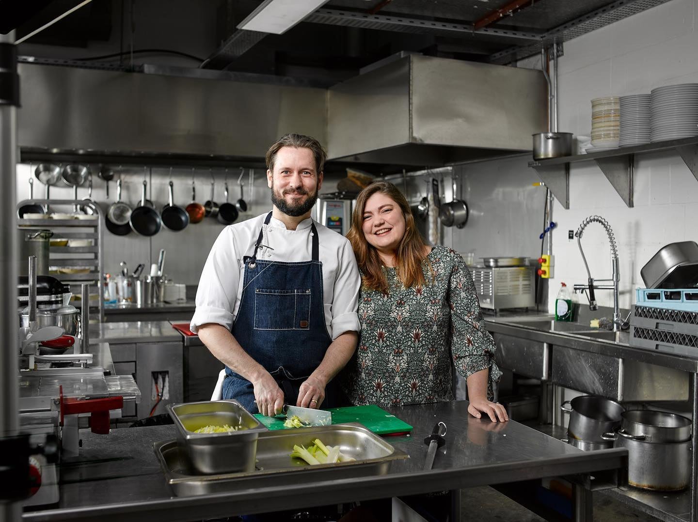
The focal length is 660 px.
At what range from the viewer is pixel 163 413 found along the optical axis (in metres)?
3.89

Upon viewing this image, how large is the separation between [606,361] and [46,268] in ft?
9.27

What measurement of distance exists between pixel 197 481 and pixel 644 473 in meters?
2.49

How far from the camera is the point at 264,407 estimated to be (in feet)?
6.32

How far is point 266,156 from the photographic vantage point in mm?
2357

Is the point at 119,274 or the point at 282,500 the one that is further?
the point at 119,274

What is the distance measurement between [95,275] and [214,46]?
2.47 m

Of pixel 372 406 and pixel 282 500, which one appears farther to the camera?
pixel 372 406

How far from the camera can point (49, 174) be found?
5723 millimetres

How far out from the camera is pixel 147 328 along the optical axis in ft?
14.5

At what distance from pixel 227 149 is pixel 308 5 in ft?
8.69

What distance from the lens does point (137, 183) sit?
6.04 m

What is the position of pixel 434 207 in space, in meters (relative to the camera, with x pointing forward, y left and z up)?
(5.83, -0.75, 0.48)

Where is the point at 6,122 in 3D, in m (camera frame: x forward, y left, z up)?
(0.74, 0.39, 0.16)

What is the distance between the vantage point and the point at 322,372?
2.18 m

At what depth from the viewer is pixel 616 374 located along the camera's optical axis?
3.25 metres

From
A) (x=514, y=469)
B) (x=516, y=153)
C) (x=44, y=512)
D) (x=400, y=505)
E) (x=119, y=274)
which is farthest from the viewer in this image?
(x=119, y=274)

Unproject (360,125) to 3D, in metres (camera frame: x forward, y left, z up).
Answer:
(5.34, -0.10, 1.10)

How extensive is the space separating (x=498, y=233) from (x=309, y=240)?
10.0 feet

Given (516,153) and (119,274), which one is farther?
(119,274)

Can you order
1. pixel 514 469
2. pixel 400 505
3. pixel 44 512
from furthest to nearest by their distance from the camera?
1. pixel 400 505
2. pixel 514 469
3. pixel 44 512

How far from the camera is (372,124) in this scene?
5.12 m

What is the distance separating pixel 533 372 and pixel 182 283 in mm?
3569
